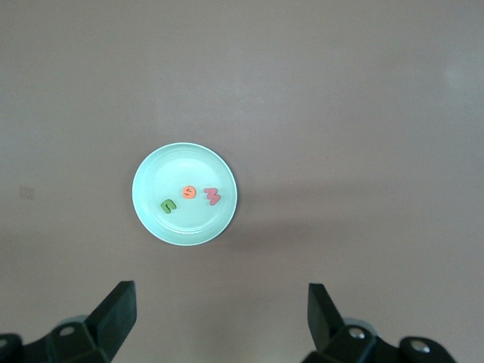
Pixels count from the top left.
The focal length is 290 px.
- Do I correct left or right to get aligned with the blue plate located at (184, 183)?
- Left
- Tell me the along-axis distance from the gripper's tips to the blue plate. Report lengths in millimetres.
- 409mm
- In the gripper frame, how far must I translate up or down so I'm aligned with the blue plate (millimetres)?
- 11mm up
